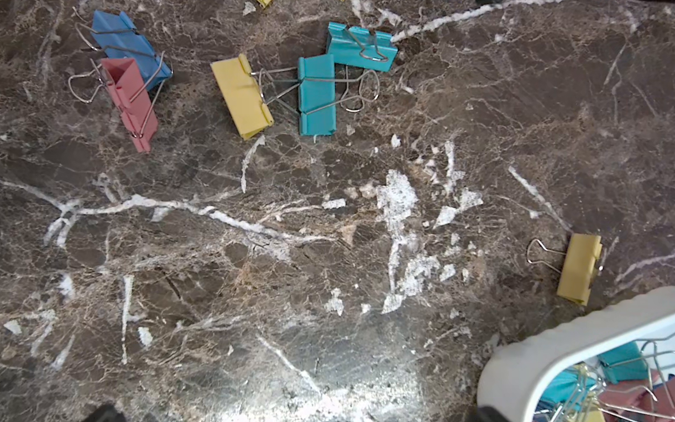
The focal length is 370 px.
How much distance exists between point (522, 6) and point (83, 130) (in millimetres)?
362

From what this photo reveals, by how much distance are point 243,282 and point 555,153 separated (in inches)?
10.97

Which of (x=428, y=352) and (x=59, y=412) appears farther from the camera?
(x=428, y=352)

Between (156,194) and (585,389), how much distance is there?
330 millimetres

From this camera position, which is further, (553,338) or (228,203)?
(553,338)

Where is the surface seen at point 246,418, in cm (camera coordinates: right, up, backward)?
(-6.5, -13.8, -25.6)

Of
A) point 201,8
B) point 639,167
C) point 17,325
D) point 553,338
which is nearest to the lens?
point 17,325

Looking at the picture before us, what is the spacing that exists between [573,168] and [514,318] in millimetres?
131

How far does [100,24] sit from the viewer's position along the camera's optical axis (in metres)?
0.226

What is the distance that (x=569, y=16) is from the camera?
1.156 feet

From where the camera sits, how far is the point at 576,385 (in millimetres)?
287

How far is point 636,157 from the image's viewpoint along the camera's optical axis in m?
0.363

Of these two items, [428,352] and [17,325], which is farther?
[428,352]

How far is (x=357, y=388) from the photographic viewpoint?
0.280 meters

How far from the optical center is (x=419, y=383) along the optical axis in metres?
0.294

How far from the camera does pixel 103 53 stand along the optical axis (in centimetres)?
24.3

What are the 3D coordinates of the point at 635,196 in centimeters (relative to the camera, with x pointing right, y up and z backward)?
(25.8, 1.2, -36.1)

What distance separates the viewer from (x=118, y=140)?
243mm

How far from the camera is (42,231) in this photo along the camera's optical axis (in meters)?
0.226

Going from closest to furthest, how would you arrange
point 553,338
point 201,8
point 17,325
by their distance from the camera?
point 17,325, point 201,8, point 553,338

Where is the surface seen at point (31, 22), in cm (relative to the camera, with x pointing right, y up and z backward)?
(-20.9, 12.0, -23.2)

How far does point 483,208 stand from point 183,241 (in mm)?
236

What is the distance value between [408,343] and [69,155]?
10.84 inches
